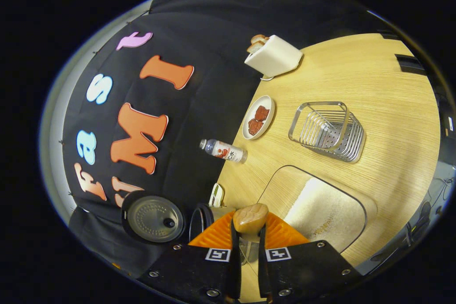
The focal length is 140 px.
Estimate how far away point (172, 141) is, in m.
0.663
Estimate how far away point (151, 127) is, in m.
0.592
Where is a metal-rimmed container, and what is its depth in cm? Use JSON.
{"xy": [330, 133], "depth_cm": 24.9}
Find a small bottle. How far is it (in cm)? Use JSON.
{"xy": [220, 150], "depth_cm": 50.6}
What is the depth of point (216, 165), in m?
0.810
